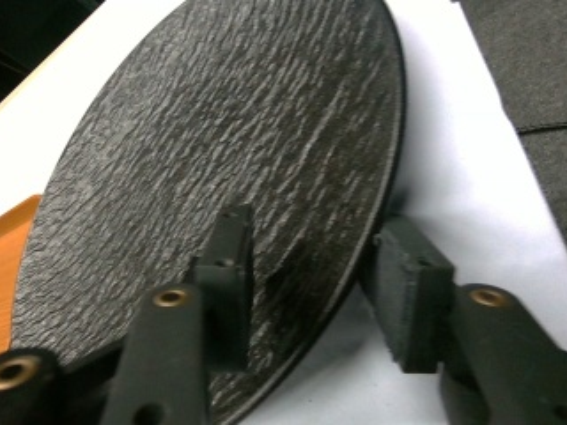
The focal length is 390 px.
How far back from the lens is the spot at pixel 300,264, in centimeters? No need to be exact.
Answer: The spot at pixel 300,264 sits about 11 centimeters away.
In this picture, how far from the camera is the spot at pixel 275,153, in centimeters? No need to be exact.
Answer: Looks like 14 centimeters.
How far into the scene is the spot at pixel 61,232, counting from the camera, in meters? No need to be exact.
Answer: Roughly 0.20 meters.
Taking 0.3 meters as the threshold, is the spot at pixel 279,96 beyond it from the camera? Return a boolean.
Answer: False
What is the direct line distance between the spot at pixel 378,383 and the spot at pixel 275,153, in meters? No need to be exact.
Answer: About 0.08 meters, straight-line.
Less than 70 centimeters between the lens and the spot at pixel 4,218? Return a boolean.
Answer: True
